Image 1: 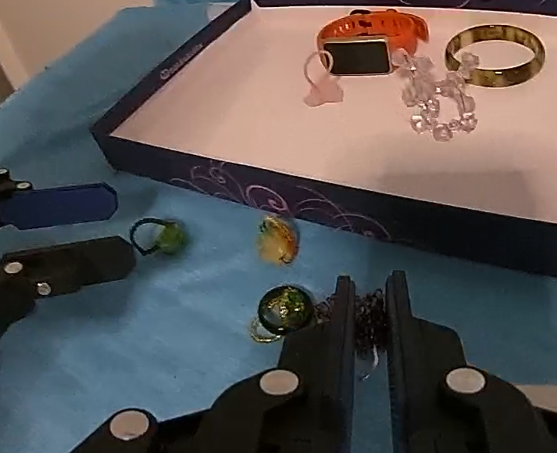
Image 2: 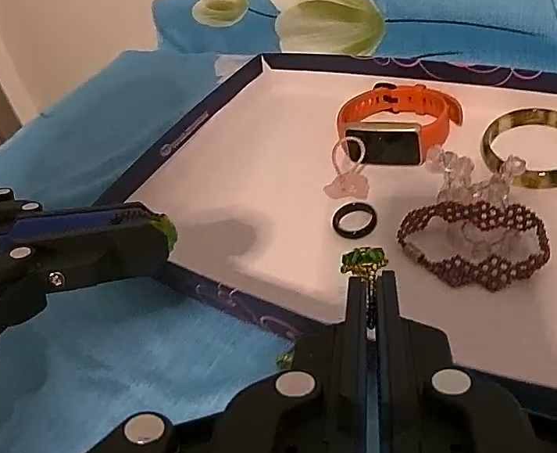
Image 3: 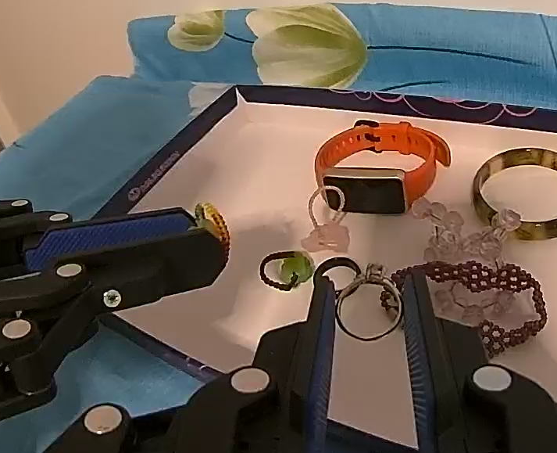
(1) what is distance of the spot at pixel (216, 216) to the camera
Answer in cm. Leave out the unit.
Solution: 15.6
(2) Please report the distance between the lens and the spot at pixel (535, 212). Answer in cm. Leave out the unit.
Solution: 21.0
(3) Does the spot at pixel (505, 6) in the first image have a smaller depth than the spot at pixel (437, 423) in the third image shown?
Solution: no
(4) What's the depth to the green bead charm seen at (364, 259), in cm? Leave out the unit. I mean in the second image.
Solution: 13.1
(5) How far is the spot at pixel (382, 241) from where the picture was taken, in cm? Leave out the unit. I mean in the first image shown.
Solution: 20.0
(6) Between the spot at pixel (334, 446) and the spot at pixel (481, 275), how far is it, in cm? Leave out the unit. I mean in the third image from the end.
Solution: 12.3
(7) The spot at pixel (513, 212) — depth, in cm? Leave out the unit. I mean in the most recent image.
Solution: 19.6
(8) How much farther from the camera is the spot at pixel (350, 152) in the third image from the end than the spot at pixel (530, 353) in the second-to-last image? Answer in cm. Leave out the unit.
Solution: 8.1
